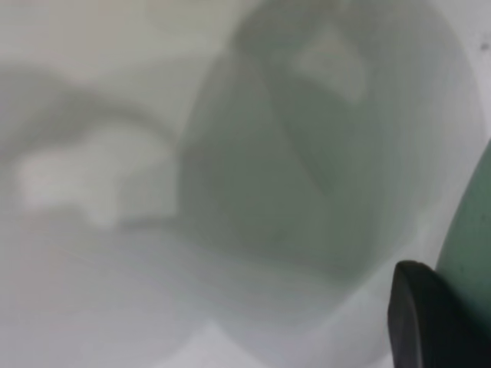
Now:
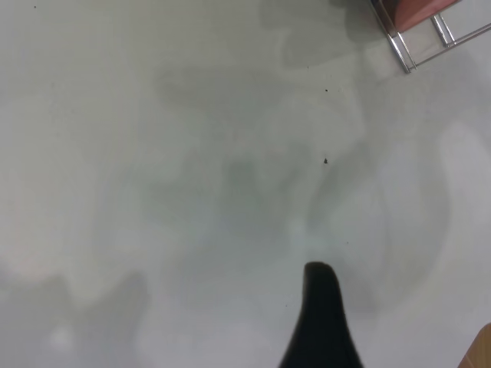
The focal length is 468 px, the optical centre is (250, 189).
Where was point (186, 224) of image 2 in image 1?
[295, 110]
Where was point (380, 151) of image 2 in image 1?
out of view
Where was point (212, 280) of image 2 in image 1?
[318, 199]
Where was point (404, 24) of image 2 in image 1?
out of view
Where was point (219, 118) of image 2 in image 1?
out of view
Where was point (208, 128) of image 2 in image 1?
out of view
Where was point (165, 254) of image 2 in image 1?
[262, 152]
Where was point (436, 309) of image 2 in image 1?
out of view
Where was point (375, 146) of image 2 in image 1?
out of view
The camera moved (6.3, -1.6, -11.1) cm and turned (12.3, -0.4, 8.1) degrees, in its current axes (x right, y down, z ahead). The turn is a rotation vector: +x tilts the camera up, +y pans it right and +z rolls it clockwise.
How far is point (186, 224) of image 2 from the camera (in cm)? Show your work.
Match in image 1: (295, 110)
Lens distortion: small
Corrected for the turn = (295, 110) rotated by (-12.3, 0.4, -8.1) degrees = (293, 205)
Disparity in x = 293 - 186 = 107 px
Pixels from centre = 293 - 250 = 43 px
Depth = (focal length * move right - pixels from centre * move ahead) / disparity = (468 * 6.3 - 43 * (-11.1)) / 107 = (2948.4 - (-477.3)) / 107 = 3425.7 / 107 = 32.0 cm
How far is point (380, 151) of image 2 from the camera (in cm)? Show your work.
Match in image 1: out of view, so can't triangulate
Estimated depth ≈ 43.4 cm
